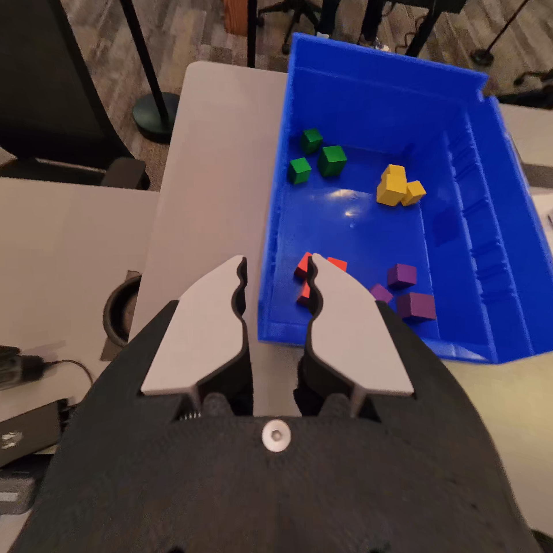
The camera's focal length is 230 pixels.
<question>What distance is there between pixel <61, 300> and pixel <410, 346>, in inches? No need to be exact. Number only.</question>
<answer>26</answer>
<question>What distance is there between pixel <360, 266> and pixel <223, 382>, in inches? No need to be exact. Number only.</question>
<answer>9</answer>
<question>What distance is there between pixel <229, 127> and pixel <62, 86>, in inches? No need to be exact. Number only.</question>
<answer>27</answer>
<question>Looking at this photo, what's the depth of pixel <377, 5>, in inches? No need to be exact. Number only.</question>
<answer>69</answer>
